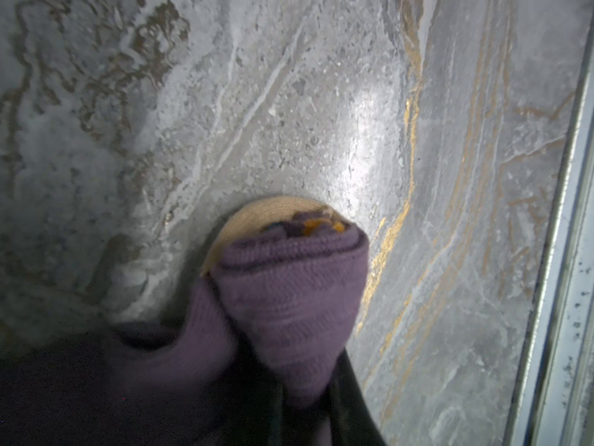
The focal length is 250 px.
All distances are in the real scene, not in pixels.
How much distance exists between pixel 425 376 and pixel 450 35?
0.15 metres

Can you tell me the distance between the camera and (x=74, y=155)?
0.08 m

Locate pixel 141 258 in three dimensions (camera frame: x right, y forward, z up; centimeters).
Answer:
(-5.5, 9.3, -1.2)

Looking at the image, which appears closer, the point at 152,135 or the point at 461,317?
the point at 152,135

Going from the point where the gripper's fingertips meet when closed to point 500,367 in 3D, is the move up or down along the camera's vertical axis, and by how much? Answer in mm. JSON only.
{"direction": "down", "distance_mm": 27}

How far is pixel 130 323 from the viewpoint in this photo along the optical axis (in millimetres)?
94

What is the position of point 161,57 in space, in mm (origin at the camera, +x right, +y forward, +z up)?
(-45, 84, 52)

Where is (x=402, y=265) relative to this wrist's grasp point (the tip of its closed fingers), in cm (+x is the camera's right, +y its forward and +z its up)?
(4.5, 1.7, 2.8)

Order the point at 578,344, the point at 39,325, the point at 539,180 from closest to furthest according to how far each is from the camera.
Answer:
1. the point at 39,325
2. the point at 539,180
3. the point at 578,344

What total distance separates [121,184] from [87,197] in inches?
0.44

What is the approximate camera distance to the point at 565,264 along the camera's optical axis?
0.13 m

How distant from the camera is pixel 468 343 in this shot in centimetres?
12.8

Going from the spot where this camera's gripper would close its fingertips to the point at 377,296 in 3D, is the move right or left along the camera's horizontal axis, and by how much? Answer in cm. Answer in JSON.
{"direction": "right", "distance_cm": 3.3}

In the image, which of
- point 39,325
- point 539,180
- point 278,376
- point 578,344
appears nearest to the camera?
point 278,376

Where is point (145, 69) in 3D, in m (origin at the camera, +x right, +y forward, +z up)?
(-0.050, 0.084, 0.048)

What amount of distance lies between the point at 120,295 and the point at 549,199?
20.2 cm

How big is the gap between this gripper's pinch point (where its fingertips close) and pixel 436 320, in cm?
6.9

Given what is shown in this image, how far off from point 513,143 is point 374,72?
8.0 centimetres

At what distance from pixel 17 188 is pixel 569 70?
23.6cm

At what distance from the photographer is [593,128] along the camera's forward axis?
122 mm

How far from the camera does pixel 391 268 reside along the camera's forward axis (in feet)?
0.37

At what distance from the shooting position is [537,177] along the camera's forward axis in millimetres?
121

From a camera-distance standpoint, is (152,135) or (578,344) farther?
(578,344)

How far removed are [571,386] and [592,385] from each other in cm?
1.8

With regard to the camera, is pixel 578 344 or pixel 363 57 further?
pixel 578 344

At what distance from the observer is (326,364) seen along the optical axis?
0.07 metres

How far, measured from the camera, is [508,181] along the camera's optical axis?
4.64 inches
